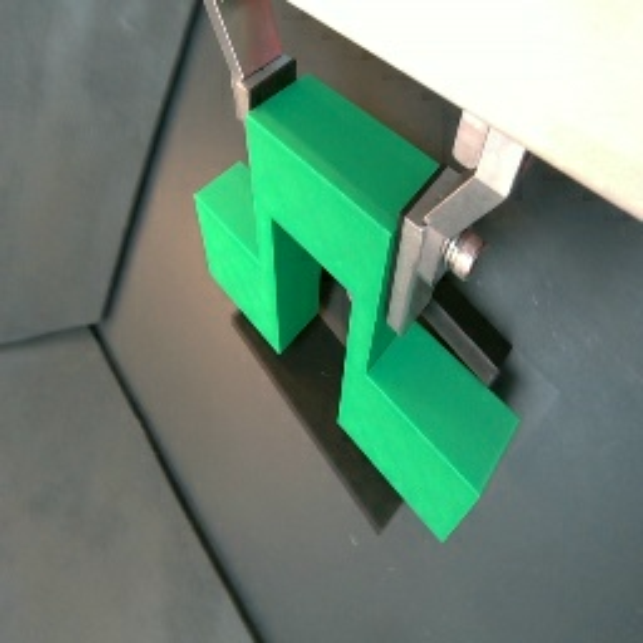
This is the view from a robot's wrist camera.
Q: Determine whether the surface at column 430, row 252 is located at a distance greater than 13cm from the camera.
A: no
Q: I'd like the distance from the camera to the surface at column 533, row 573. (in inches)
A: approximately 7.3in
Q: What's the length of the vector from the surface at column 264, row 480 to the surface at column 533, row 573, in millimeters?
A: approximately 165mm
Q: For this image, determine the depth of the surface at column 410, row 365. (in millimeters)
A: approximately 153mm
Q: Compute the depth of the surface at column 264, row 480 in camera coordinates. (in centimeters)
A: approximately 27.4cm
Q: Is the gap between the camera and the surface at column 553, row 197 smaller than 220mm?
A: yes
